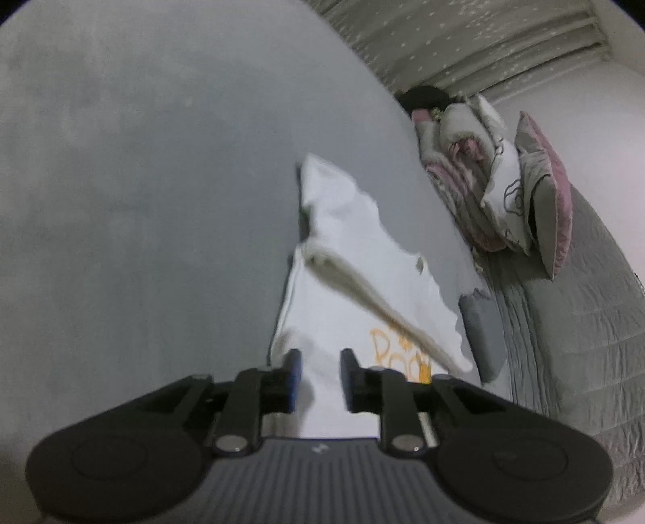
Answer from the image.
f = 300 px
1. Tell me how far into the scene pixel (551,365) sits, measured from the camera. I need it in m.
0.719m
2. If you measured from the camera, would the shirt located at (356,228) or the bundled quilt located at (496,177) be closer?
the shirt
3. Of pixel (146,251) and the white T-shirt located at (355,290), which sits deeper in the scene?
the white T-shirt located at (355,290)
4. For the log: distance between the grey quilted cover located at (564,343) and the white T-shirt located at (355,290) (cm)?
91.5cm
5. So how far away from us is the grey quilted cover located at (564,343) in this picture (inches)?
28.8in
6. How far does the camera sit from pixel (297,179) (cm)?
27.0cm
